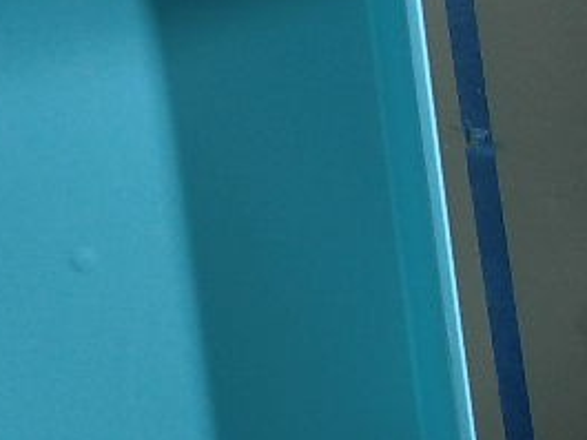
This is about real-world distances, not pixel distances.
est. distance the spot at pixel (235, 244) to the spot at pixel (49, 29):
3.9 inches
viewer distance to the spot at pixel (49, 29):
14.1 inches
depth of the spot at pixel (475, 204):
14.1 inches
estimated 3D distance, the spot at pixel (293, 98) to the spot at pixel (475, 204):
2.9 inches
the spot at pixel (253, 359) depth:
14.5 inches
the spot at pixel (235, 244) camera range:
14.3 inches
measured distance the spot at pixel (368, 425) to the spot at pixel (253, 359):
1.8 inches
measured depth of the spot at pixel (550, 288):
14.1 inches
